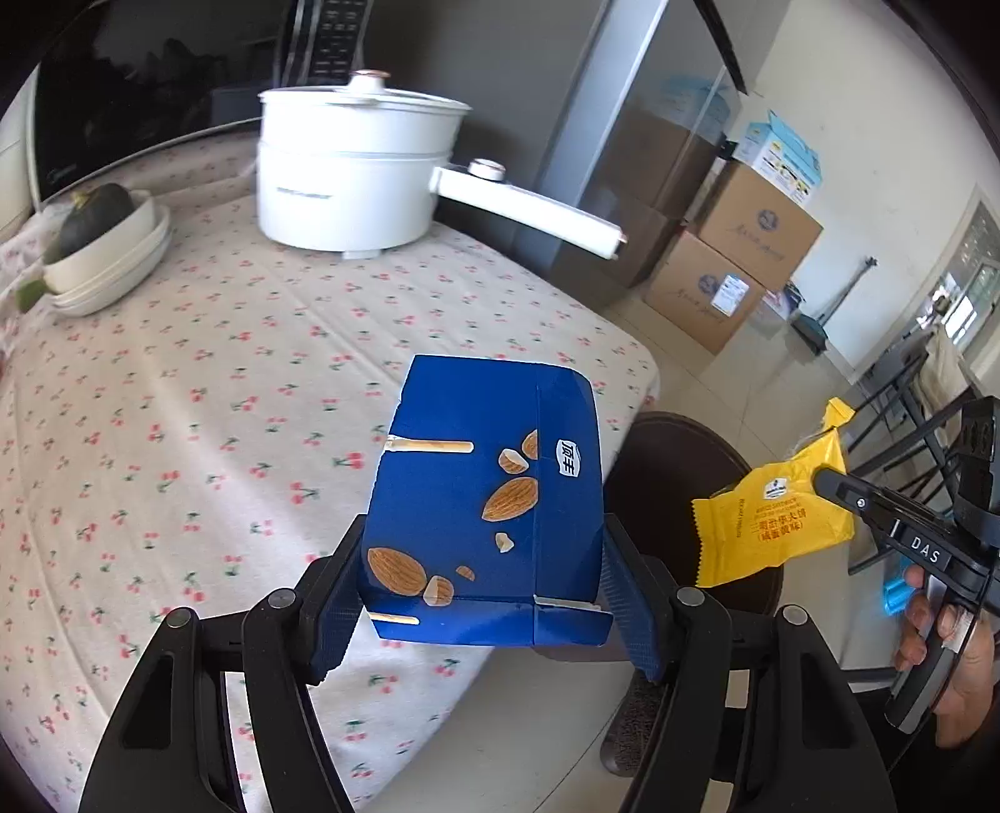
Prompt: Is the width of the blue snack box near (525, 585) above 0.11 m? True or false?
Response: False.

Prompt: please estimate depth for the white electric pot
Report lengths in m. Digits only.
Response: 0.28

Prompt: Tell me how far into the scene the blue snack box near (525, 585) sits, measured from the camera. Report lengths in m. Digits only.
Response: 0.09

